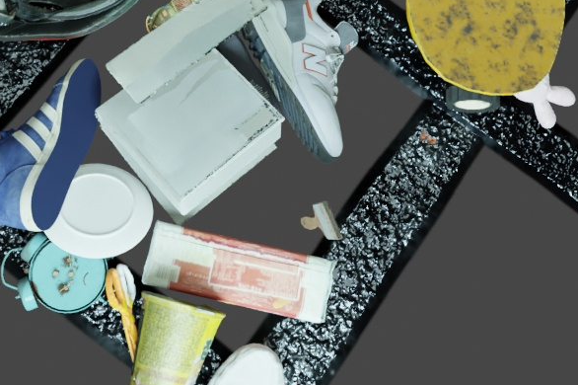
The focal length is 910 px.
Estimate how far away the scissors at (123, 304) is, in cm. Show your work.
Edges: (126, 265), (130, 360)
Physical size across the line of sight ≈ 11.1 cm
Size in pixels = √((130 - 126)² + (360 - 265)²) = 95 px
Distance = focal length · physical size / size in pixels = 910 · 11.1 / 95 = 106.3 cm
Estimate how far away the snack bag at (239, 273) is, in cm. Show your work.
Edges: (148, 252), (329, 294)
Physical size across the line of sight ≈ 22.4 cm
Size in pixels = √((329 - 148)² + (294 - 252)²) = 186 px
Distance = focal length · physical size / size in pixels = 910 · 22.4 / 186 = 109.6 cm
